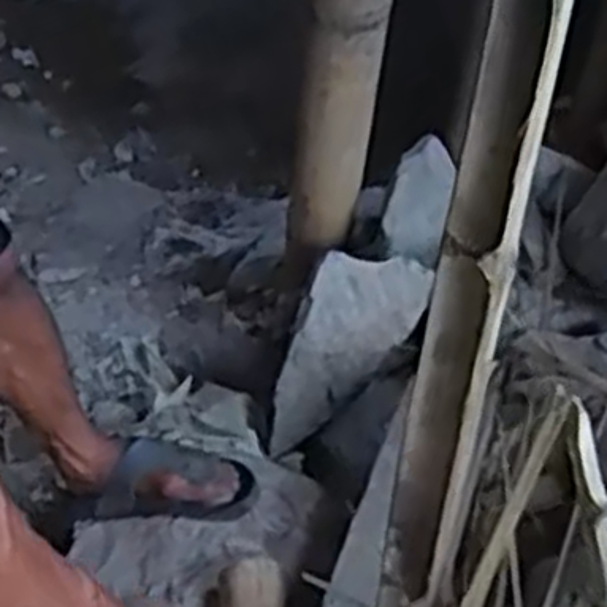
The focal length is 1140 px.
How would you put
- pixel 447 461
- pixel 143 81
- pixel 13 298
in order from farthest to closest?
1. pixel 143 81
2. pixel 13 298
3. pixel 447 461

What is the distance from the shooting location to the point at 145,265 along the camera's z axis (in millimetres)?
2026

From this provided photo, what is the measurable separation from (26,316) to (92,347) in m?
0.672

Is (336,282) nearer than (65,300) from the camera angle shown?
Yes

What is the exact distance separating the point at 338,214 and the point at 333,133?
0.167m

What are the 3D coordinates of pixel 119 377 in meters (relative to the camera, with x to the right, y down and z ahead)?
(-0.287, 0.117, 1.787)

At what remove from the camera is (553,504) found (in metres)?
1.328

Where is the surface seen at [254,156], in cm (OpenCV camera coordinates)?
(-10.8, -32.4, 253.3)

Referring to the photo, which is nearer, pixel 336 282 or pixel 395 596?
pixel 395 596

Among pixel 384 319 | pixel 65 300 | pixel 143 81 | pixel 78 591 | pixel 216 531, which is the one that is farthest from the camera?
pixel 143 81

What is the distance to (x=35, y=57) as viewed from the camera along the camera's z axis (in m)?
2.805

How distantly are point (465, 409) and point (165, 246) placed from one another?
4.451 feet

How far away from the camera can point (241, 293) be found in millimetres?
1956

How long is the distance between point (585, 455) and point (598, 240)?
85.4 centimetres

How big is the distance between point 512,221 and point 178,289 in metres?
1.313

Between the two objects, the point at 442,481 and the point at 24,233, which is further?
the point at 24,233

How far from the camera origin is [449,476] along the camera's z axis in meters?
0.797

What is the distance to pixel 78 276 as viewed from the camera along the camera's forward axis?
6.504 feet

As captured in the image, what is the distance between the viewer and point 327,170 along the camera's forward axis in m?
1.684

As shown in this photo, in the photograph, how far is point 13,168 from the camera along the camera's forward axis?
7.547 feet

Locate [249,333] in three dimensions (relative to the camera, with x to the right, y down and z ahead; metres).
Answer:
(-0.089, 0.050, 1.898)

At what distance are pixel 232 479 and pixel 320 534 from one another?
0.416ft

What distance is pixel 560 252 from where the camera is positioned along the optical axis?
1.561 m
